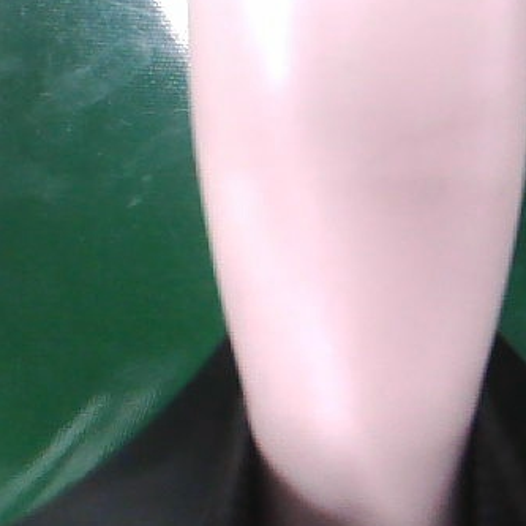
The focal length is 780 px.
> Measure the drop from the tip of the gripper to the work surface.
~8.5 centimetres.
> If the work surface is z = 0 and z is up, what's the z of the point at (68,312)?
~0.0 centimetres.
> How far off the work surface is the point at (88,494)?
~13.5 centimetres.
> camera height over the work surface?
~19.9 centimetres.
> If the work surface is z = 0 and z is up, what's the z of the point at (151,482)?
~13.3 centimetres.
